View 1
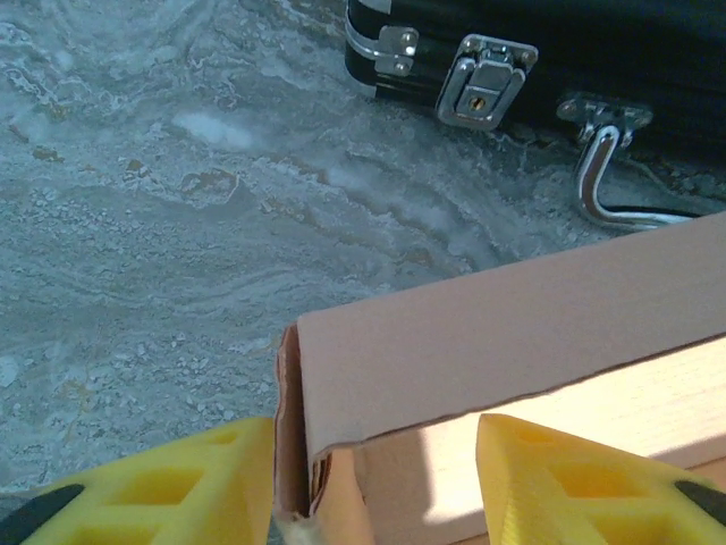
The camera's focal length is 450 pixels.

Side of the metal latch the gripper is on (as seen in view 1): left
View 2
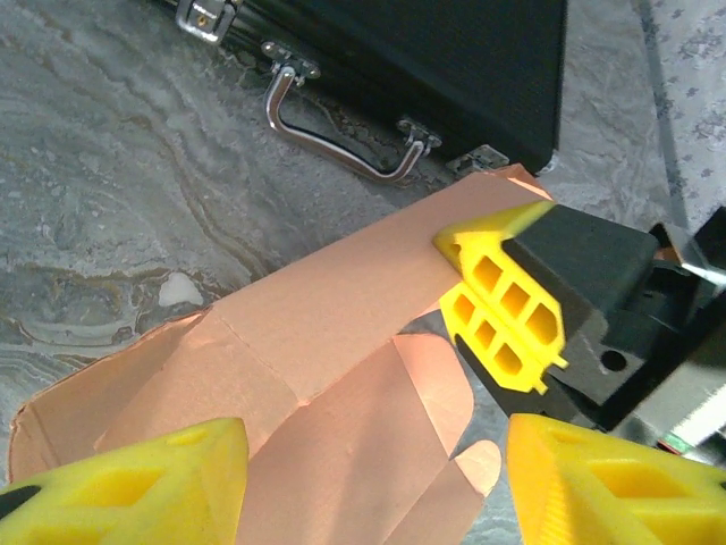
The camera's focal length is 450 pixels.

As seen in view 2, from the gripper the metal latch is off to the left.
